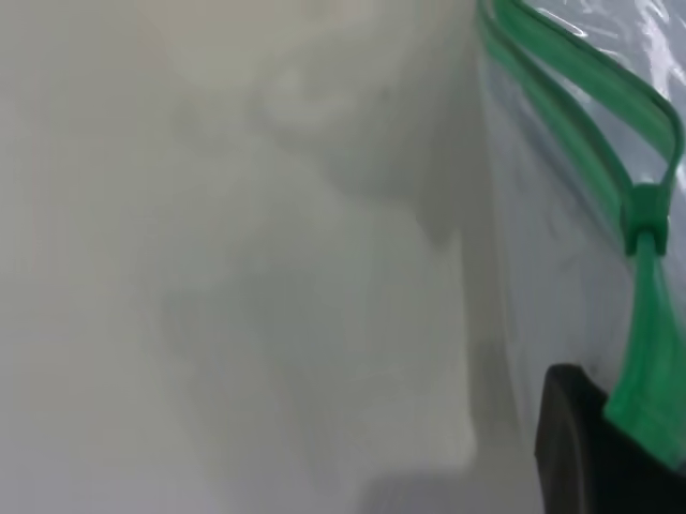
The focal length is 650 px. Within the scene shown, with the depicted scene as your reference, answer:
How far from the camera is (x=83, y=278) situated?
24.1 cm

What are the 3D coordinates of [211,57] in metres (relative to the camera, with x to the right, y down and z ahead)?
(-0.056, -0.084, 0.267)

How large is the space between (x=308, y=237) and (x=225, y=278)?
0.108 ft

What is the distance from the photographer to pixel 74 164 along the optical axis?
258mm

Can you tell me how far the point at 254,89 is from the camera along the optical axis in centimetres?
26.0

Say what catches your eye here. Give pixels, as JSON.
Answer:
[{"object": "slider", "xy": [645, 214]}]

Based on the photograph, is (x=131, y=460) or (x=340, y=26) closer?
(x=131, y=460)

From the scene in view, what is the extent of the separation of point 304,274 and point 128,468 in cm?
8.6

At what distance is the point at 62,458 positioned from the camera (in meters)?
0.22

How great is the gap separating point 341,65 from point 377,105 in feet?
0.08

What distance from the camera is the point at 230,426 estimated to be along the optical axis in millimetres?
216

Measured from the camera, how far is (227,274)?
23.5 centimetres

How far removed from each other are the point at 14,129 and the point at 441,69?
0.17 m

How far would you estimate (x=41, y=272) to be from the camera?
24.3cm

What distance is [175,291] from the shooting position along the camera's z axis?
235mm

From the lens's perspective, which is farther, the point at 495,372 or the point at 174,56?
the point at 174,56

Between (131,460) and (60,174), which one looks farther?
(60,174)

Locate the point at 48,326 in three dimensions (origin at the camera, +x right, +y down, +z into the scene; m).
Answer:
(-0.107, 0.022, 0.236)
